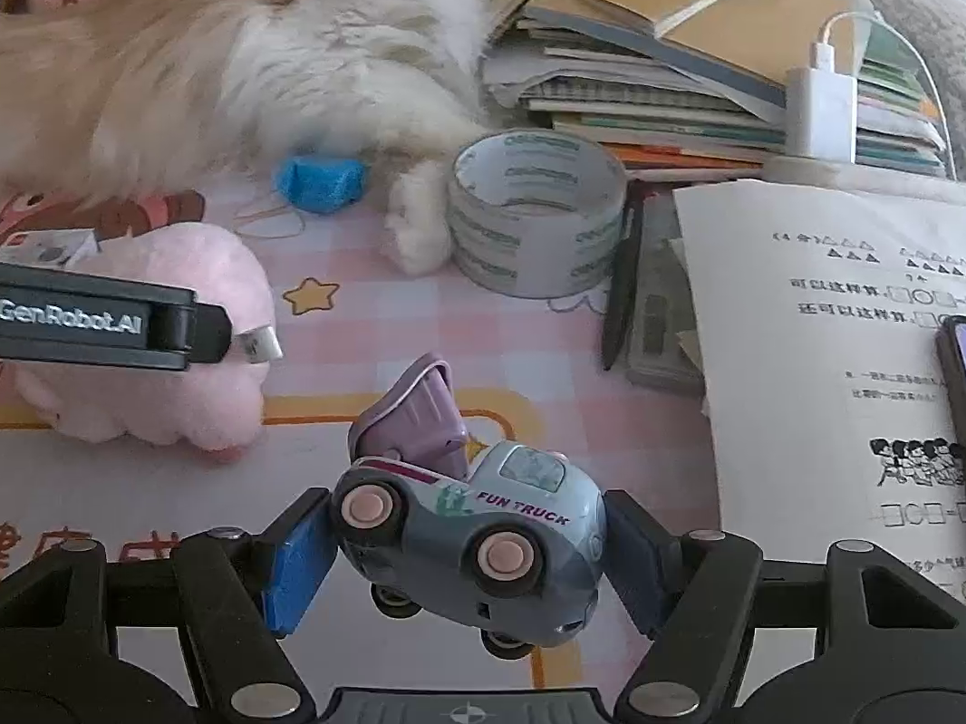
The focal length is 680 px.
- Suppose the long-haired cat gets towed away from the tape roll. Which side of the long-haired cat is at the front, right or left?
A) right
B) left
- B) left
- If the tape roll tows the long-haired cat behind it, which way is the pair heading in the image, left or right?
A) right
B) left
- A) right
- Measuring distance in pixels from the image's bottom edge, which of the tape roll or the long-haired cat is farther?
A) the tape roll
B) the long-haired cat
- B) the long-haired cat
